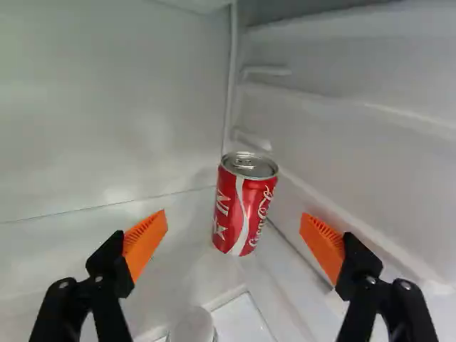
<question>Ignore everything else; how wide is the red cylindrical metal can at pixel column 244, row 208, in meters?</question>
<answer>roughly 0.050 m</answer>
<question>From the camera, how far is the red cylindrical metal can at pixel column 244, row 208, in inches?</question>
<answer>roughly 5.9 in</answer>
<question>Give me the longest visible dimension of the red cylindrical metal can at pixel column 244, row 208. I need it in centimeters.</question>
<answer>roughly 10.7 cm</answer>
